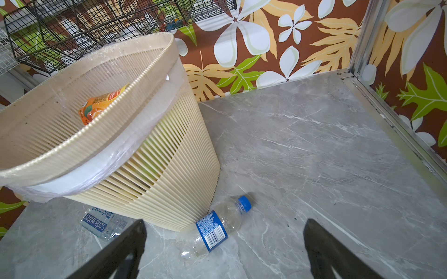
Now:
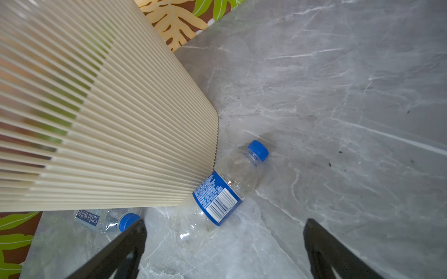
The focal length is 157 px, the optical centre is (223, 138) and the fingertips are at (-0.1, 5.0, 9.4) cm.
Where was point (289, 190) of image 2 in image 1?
[260, 237]
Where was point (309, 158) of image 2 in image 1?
[276, 218]
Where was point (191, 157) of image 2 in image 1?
[199, 196]
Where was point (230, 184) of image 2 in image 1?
[223, 223]
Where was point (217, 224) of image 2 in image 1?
[208, 250]
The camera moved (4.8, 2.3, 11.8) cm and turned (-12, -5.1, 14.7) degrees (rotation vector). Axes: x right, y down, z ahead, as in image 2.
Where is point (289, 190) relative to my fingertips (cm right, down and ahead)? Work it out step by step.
Match in image 1: (260, 237)
Lens distortion: small
With the camera's turn undone = (260, 237) rotated by (12, 5.1, -14.7) degrees = (289, 185)
Shift in y = 185 − 190 = -5 px, too small to triangulate
Depth ≈ 20.9 cm
Right of the camera ≈ 8.9 cm
Down from the camera ≈ 6.5 cm
From the fingertips = (right, down, depth) − fingertips = (8.9, 6.5, 20.9) − (-0.1, 5.0, 9.4) = (9.0, 1.5, 11.5) cm
Between the fingers? no
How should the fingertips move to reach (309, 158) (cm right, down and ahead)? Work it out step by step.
Match in image 1: (276, 218)
Lens distortion: small
With the camera's turn undone = (276, 218) rotated by (12, 5.1, -14.7) degrees = (302, 166)
Shift in y = 166 − 158 = 8 px, too small to triangulate
Depth ≈ 21.1 cm
Right of the camera = (x − centre x) × depth / focal length = (309 − 223) × 21.1 / 157 = 11.6 cm
Down from the camera = (y − centre y) × depth / focal length = (158 − 138) × 21.1 / 157 = 2.7 cm
From the fingertips = (right, down, depth) − fingertips = (11.6, 2.7, 21.1) − (-0.1, 5.0, 9.4) = (11.7, -2.3, 11.7) cm
Between the fingers? no
